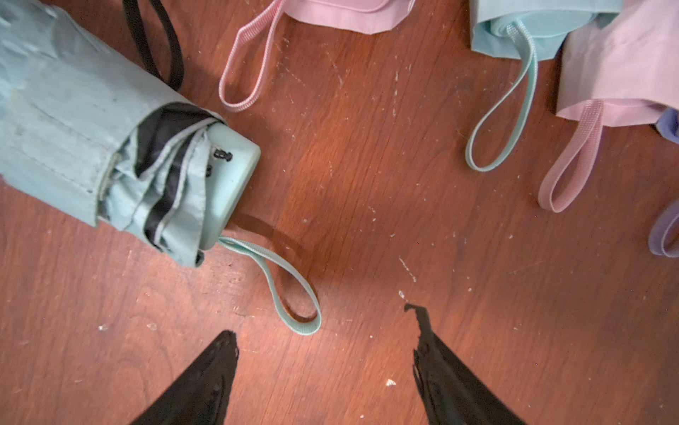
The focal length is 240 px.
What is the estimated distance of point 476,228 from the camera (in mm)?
151

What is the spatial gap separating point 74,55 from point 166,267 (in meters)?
0.094

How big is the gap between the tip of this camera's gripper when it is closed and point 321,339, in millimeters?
56

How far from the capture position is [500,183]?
0.150m

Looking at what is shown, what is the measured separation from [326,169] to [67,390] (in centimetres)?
18.6

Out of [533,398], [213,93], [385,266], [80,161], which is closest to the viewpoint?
[80,161]

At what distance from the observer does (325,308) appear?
145mm

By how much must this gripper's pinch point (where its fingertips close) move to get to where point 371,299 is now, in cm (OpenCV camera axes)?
(2.4, 0.1, 5.2)

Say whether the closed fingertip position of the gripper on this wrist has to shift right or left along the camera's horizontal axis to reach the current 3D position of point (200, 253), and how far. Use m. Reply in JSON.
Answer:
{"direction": "left", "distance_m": 0.061}

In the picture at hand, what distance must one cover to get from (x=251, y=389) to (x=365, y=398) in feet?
0.237

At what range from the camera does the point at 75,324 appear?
0.426ft

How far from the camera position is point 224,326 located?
0.139 m

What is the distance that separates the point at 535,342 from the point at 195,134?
0.236 meters

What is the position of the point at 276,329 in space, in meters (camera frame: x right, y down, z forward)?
(-0.033, 0.066, 0.142)

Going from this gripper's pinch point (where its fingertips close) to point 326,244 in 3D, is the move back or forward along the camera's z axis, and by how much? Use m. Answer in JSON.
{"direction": "forward", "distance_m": 0.046}

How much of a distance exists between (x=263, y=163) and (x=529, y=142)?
0.163 m

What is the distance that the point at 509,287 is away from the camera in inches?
6.24

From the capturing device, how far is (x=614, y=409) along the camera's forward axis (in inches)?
7.04

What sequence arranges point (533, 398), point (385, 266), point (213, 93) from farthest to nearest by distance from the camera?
1. point (533, 398)
2. point (385, 266)
3. point (213, 93)

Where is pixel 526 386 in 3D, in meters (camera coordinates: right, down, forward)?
(0.138, 0.116, 0.168)

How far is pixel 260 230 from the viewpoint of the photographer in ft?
0.445

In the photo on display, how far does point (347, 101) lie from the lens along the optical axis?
0.440 feet

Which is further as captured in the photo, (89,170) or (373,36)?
(373,36)

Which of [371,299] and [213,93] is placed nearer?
[213,93]

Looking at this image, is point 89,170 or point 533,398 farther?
point 533,398

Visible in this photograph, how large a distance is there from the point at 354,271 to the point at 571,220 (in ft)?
0.491

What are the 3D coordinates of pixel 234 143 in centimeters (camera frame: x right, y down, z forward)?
(-4.1, -2.7, 10.2)
